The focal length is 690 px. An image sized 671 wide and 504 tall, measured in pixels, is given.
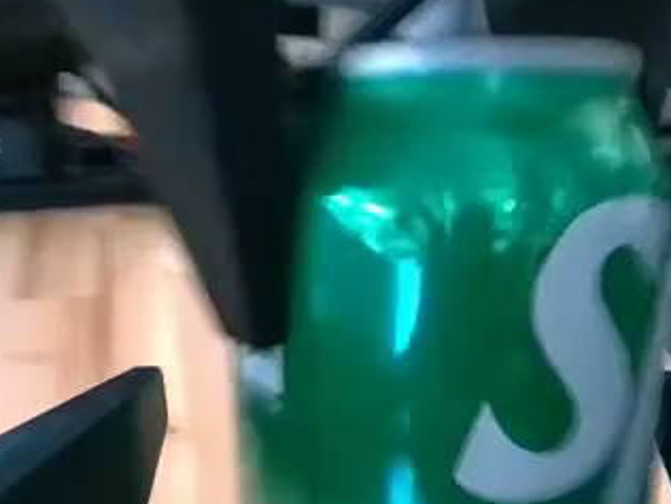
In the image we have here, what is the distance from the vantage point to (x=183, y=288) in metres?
0.410

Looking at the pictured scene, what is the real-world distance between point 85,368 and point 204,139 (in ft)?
1.035

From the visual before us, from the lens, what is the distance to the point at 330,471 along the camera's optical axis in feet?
0.252

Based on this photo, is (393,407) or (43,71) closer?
(393,407)

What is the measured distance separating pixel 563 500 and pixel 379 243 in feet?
0.117

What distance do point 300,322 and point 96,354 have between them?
0.313 metres

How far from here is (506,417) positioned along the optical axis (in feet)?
0.235

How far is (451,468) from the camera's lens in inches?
2.87

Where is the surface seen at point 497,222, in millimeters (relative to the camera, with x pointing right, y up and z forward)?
(16, 3, 68)

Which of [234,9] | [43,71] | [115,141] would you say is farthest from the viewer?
[115,141]

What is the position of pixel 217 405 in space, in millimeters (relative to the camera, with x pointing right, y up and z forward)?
(-58, -76, 338)

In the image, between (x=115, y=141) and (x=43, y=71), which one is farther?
(x=115, y=141)

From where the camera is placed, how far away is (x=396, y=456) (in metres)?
0.073

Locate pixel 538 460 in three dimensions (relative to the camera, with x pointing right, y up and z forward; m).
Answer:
(0.022, -0.022, 0.073)

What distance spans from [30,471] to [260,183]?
37mm

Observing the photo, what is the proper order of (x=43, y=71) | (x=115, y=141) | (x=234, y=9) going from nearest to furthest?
1. (x=234, y=9)
2. (x=43, y=71)
3. (x=115, y=141)

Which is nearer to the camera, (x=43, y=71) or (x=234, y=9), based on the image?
(x=234, y=9)

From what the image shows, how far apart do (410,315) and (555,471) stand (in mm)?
24

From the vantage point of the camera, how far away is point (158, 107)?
69 mm

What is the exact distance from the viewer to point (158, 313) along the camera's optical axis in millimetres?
388

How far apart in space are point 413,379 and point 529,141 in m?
0.027

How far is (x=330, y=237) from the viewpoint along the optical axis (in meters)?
0.071

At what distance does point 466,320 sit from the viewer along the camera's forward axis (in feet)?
0.227
